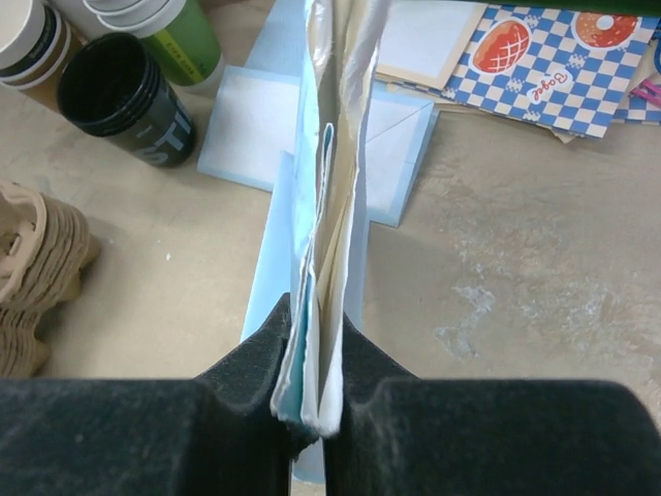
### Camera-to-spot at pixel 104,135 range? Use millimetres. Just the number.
363

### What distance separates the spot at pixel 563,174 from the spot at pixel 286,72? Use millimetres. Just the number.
271

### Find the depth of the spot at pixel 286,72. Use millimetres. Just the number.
448

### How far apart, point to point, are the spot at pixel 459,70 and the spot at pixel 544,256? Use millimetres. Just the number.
174

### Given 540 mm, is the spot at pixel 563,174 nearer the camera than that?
yes

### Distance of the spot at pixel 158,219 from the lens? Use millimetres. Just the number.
440

